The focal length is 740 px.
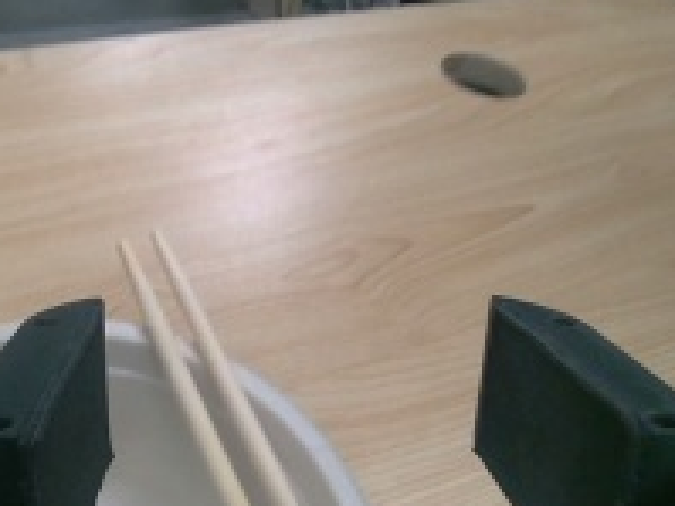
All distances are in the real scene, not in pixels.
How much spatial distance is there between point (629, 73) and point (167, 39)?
283 millimetres

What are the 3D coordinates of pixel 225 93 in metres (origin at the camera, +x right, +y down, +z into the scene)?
(-0.056, -0.079, 0.368)

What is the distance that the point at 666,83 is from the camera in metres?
0.491

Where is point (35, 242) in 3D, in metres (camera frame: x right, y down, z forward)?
(-0.112, -0.004, 0.261)

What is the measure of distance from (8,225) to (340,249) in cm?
12.9

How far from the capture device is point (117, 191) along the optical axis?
293mm

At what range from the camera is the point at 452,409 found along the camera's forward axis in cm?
25.2

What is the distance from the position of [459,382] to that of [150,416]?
118mm

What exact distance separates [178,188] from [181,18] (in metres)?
1.524

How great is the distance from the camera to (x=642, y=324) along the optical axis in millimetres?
310

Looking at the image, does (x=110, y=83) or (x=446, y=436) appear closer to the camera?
(x=446, y=436)

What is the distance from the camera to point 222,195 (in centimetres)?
30.8

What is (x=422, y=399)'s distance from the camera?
252mm

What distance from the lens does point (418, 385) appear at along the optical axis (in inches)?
10.07

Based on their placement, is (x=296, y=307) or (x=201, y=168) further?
(x=201, y=168)

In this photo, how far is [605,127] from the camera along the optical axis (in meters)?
0.431

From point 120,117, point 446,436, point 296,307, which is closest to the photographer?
point 446,436

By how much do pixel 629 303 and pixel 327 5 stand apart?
1660 mm

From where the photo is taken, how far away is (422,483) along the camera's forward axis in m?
0.226

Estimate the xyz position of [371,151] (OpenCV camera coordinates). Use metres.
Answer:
(0.014, -0.047, 0.359)

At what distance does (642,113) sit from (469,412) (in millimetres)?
269

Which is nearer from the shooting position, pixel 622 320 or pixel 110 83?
pixel 622 320

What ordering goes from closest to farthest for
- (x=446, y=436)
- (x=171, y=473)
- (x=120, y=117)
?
1. (x=171, y=473)
2. (x=446, y=436)
3. (x=120, y=117)
